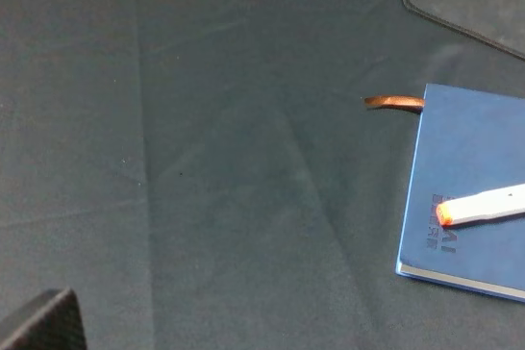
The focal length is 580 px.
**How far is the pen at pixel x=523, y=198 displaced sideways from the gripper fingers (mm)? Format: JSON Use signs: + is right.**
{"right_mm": 137}

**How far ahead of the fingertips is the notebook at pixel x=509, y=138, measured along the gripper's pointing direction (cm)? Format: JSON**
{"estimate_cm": 28.4}

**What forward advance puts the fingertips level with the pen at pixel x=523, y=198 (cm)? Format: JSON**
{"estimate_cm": 23.3}

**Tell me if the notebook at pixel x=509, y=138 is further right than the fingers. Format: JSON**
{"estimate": true}

